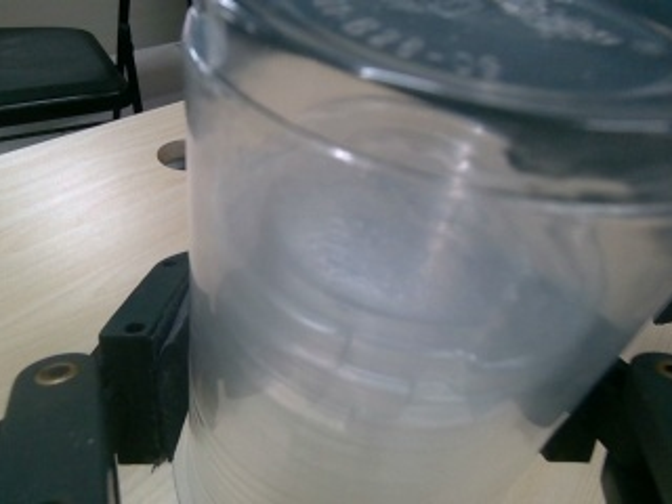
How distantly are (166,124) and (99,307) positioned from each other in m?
0.219

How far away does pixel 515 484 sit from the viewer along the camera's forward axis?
230mm

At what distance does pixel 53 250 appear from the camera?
0.277 metres

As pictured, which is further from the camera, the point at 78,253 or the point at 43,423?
the point at 78,253

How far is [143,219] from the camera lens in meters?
0.314

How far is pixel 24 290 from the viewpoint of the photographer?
251mm

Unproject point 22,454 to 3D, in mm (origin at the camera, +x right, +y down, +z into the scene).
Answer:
(-36, 23, 49)

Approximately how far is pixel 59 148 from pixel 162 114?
103 mm

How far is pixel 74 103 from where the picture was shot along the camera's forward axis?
0.899m

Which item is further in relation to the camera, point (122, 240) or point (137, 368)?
point (122, 240)

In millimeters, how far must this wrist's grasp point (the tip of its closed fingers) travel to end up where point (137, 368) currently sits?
56

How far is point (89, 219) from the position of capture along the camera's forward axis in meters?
0.304

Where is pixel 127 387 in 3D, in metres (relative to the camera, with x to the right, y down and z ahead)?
(-0.032, 0.021, 0.067)

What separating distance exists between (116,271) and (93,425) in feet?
0.808

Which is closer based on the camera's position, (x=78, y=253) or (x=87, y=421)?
(x=87, y=421)

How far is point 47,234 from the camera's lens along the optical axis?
0.286 meters

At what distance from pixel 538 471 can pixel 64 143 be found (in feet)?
1.332

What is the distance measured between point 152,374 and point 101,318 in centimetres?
21.1

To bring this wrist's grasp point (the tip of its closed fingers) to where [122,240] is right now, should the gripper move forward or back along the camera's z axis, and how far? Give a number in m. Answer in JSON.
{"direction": "forward", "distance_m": 0.182}

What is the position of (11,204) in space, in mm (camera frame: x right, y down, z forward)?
(-229, -33, 300)

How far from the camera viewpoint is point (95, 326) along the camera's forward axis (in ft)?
0.802

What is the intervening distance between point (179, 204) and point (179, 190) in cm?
2.0

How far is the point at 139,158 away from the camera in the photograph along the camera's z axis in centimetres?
36.5

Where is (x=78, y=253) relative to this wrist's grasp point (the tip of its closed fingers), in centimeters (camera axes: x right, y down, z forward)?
(-16.5, -0.7, 16.6)
